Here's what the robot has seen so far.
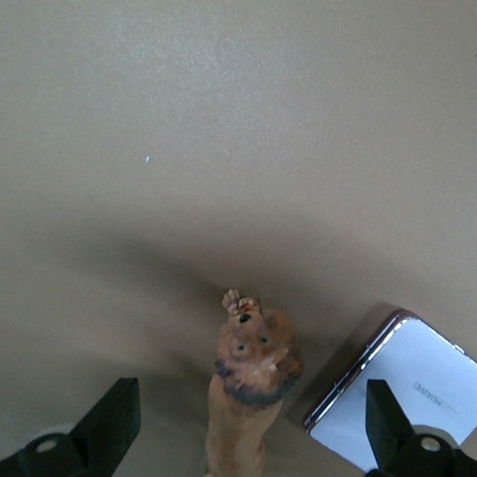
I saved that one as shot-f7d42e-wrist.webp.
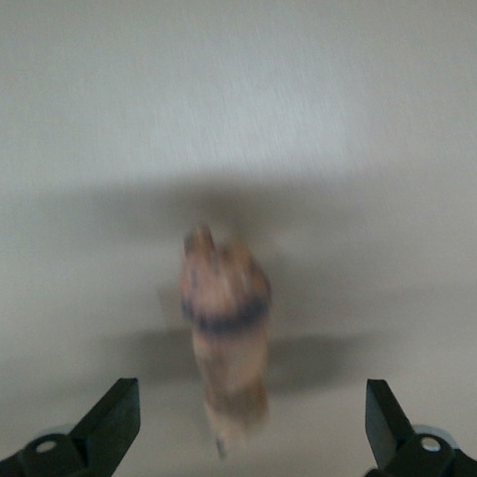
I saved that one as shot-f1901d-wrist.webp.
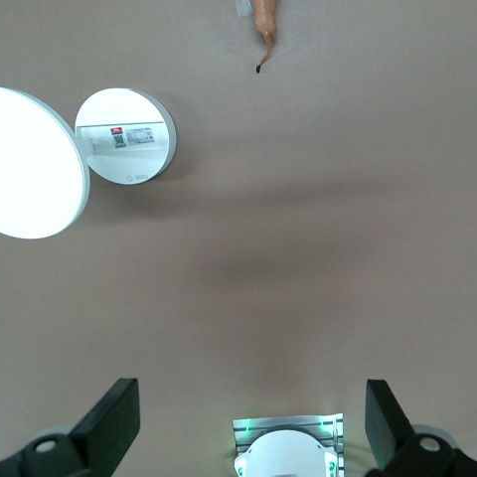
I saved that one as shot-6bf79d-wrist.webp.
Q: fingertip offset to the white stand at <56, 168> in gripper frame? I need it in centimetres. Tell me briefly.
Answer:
Should be 15.8 cm left, 10.7 cm up and 13.6 cm forward.
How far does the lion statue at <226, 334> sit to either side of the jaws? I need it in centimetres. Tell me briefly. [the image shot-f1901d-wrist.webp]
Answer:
Should be 1.0 cm left.
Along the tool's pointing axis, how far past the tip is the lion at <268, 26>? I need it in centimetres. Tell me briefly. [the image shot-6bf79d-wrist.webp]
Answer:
Approx. 29.3 cm.
